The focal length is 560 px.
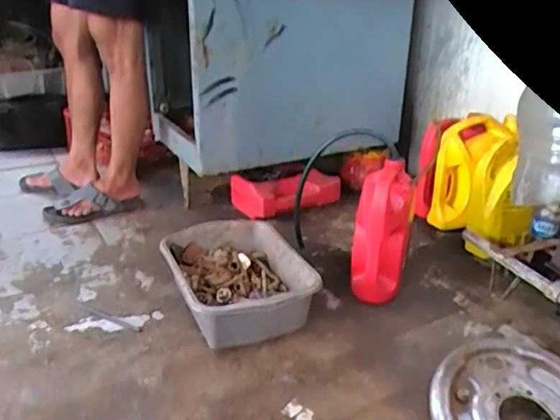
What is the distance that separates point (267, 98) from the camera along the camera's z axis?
48.41 inches

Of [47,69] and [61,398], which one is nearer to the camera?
[61,398]

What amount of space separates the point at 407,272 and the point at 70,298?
2.476 feet

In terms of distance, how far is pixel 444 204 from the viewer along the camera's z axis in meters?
1.346

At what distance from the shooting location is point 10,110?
59.09 inches

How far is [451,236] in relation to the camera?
1.369 metres

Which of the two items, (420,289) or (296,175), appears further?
(296,175)

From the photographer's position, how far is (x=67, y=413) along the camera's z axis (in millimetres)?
934

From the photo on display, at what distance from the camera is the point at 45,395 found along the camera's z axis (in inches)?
37.49

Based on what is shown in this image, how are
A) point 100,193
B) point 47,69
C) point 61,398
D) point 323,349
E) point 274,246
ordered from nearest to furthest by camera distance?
1. point 61,398
2. point 323,349
3. point 274,246
4. point 100,193
5. point 47,69

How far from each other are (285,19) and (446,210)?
1.955ft

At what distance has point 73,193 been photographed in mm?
1416

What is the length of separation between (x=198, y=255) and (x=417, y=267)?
542 mm

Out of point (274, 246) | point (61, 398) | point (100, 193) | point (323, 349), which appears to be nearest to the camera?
point (61, 398)

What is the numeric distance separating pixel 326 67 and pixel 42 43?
0.786 metres

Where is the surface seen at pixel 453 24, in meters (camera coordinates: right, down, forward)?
(0.416, -0.446, 1.346)

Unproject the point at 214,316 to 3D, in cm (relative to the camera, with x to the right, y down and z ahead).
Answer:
(-11.4, 18.6, 97.6)

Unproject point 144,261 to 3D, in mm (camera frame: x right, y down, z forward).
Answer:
(-306, 117, 1273)

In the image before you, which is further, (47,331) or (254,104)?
(254,104)

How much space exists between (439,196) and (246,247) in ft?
1.582

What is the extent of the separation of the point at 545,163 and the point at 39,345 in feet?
3.255

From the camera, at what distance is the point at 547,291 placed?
1.033m

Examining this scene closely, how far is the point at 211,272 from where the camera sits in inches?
44.41
